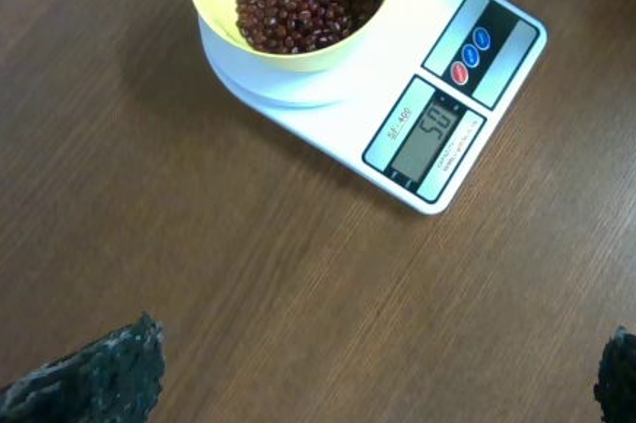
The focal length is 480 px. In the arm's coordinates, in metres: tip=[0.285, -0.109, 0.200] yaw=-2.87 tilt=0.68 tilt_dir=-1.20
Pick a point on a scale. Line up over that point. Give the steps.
Scale: at (398, 113)
Where the gripper would land: (413, 312)
Offset right in the image ≈ -0.009 m
Offset up in the image ≈ 0.126 m
Image right, in the arm's axes = (cos(yaw), sin(yaw)) = (cos(-2.87), sin(-2.87)) = (-0.963, -0.268)
Image up, in the arm's axes = (-sin(yaw), cos(yaw)) = (0.268, -0.963)
Move = offset right * image right + offset up * image up = -0.009 * (-0.963, -0.268) + 0.126 * (0.268, -0.963) = (0.042, -0.119) m
New position = tip + move = (0.285, -0.109) + (0.042, -0.119) = (0.327, -0.228) m
Distance to move = sqrt(0.042^2 + (-0.119)^2) = 0.126 m
Lined up before the move (within 0.02 m)? 0.126 >= 0.02, so no
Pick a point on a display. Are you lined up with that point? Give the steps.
Display: at (428, 136)
Where the gripper would land: (413, 312)
Offset right in the image ≈ 0.010 m
Offset up in the image ≈ 0.111 m
Image right, in the arm's axes = (cos(yaw), sin(yaw)) = (cos(-2.87), sin(-2.87)) = (-0.963, -0.268)
Image up, in the arm's axes = (-sin(yaw), cos(yaw)) = (0.268, -0.963)
Move = offset right * image right + offset up * image up = 0.010 * (-0.963, -0.268) + 0.111 * (0.268, -0.963) = (0.020, -0.110) m
New position = tip + move = (0.285, -0.109) + (0.020, -0.110) = (0.305, -0.219) m
Distance to move = sqrt(0.020^2 + (-0.110)^2) = 0.112 m
Lined up (within 0.02 m)? 0.112 >= 0.02, so no
